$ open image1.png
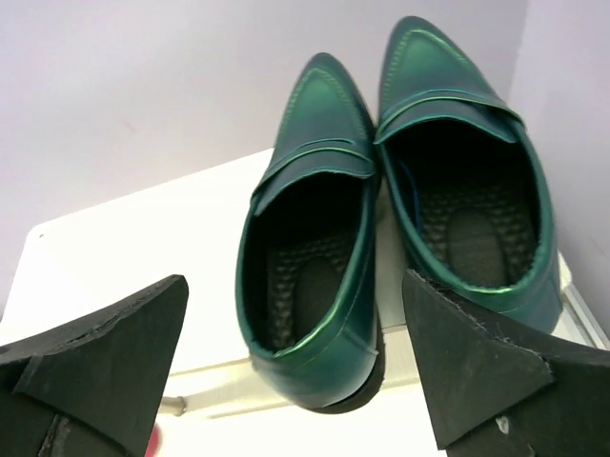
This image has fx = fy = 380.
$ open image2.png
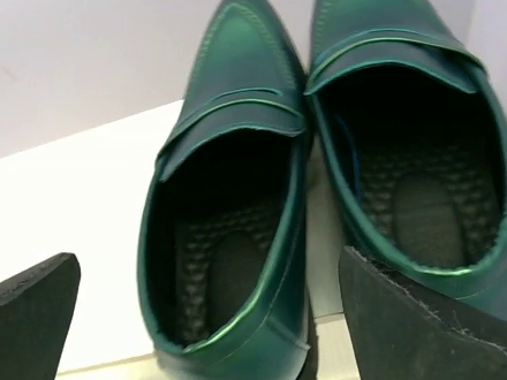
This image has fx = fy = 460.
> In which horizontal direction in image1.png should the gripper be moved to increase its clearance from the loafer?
left
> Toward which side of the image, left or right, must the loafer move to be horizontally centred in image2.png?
left
